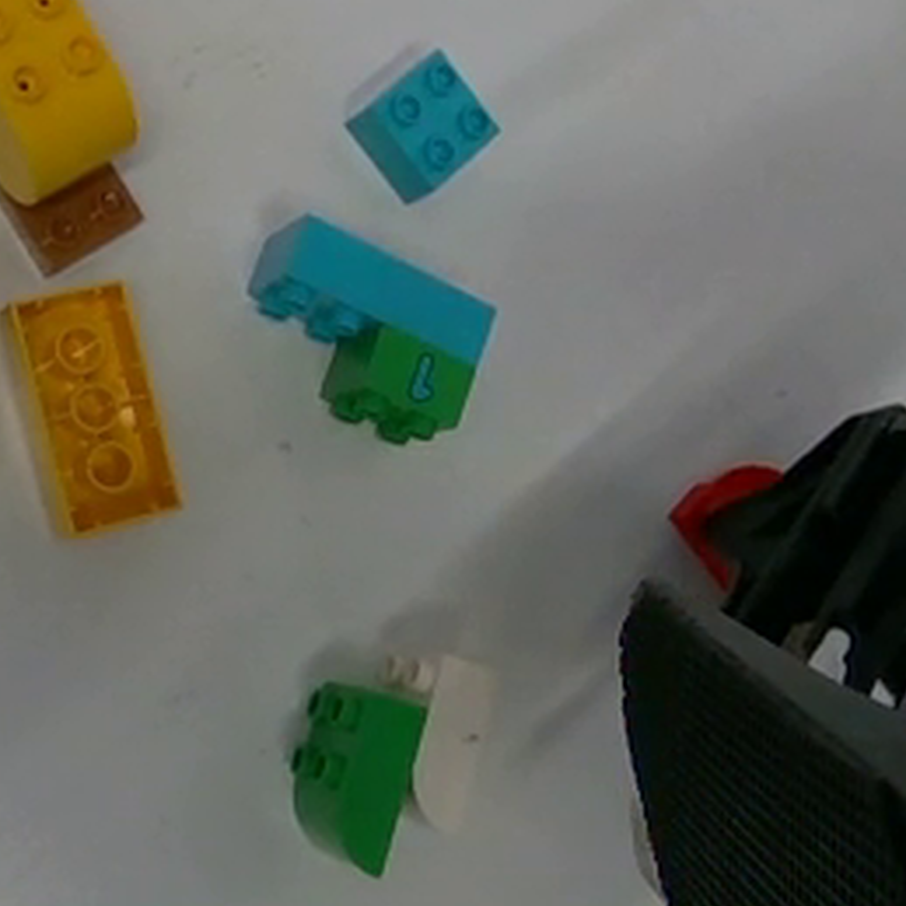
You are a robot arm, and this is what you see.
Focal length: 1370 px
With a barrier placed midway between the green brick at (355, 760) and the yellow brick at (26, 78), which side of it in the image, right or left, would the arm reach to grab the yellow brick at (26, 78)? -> Left
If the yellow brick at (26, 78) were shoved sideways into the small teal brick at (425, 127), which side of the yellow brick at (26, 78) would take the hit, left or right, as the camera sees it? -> Right
